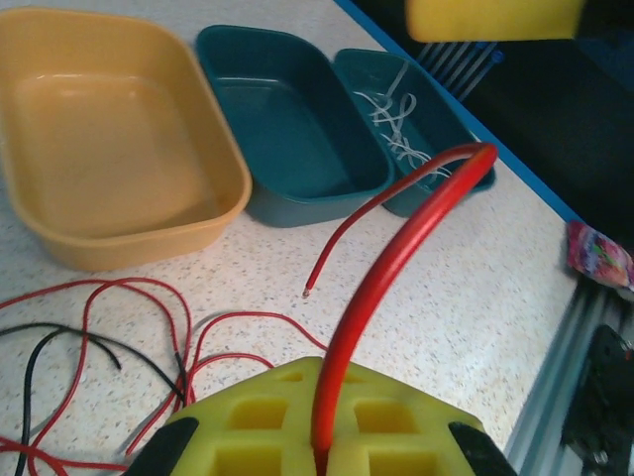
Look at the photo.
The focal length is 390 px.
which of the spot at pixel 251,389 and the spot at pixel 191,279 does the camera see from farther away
spot at pixel 191,279
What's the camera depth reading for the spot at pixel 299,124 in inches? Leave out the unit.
18.9
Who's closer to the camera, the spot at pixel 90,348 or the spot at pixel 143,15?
spot at pixel 90,348
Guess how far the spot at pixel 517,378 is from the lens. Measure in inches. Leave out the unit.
16.0
